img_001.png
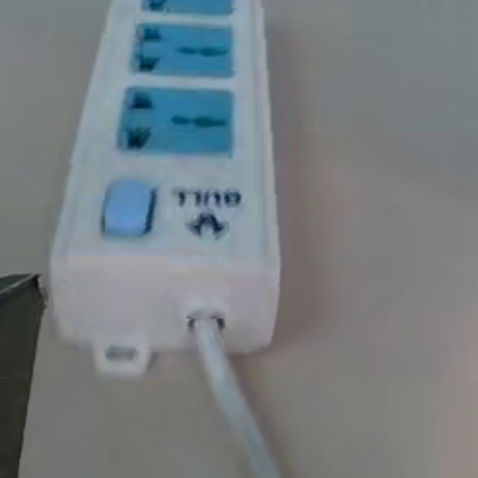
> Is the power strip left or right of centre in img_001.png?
left
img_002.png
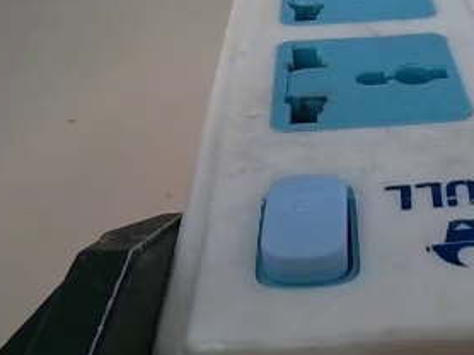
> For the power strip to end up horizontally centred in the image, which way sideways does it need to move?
left
